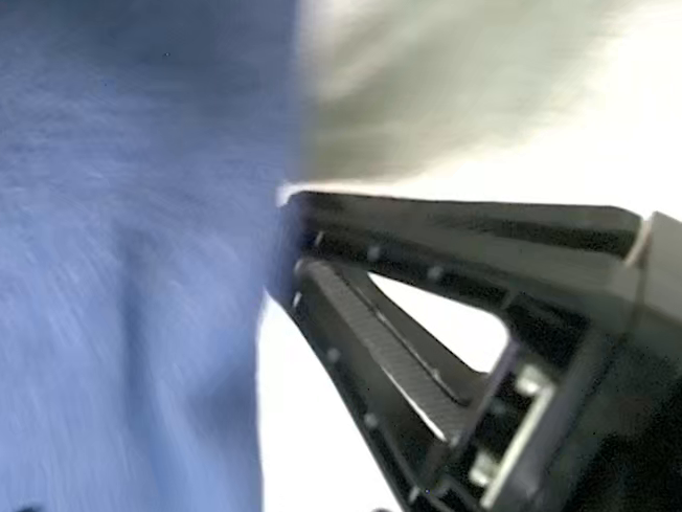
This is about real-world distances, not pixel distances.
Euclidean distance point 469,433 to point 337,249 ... 0.043 m
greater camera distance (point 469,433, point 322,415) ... point 322,415
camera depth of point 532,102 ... 0.227 m
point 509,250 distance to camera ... 0.147 m
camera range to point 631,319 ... 0.129 m
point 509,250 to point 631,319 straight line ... 0.025 m
